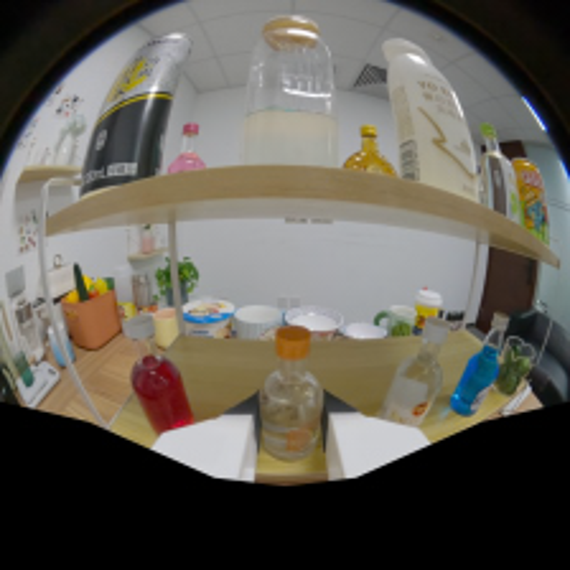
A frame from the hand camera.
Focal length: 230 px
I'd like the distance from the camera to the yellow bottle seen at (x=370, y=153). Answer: 0.18m
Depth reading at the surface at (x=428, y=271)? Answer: 1.97m
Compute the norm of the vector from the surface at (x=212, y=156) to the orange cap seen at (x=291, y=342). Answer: 2.09m
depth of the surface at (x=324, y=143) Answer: 0.08m
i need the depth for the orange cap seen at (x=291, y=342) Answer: 0.10m
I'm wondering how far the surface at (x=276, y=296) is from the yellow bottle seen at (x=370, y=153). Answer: 1.87m
